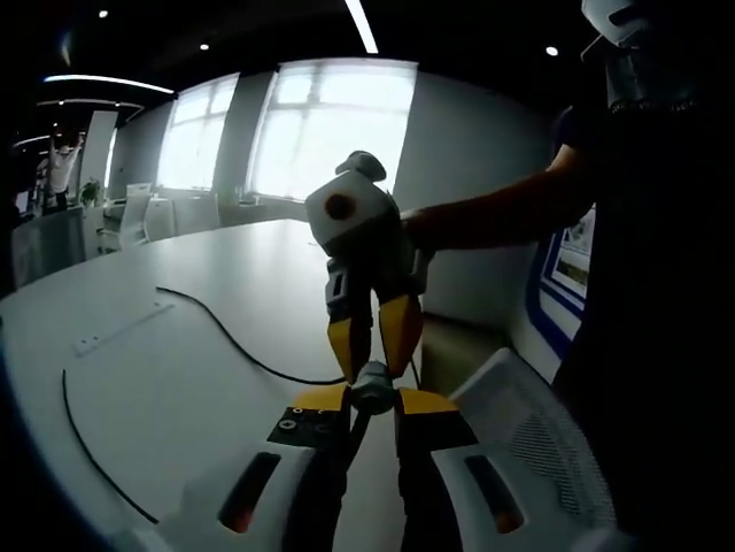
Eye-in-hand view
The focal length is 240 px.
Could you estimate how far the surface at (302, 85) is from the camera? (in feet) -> 7.3 ft
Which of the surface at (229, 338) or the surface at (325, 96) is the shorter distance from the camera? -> the surface at (229, 338)
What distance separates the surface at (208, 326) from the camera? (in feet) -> 1.4 ft
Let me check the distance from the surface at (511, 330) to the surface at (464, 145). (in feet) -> 6.3 ft
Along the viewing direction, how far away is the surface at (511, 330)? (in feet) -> 7.0 ft
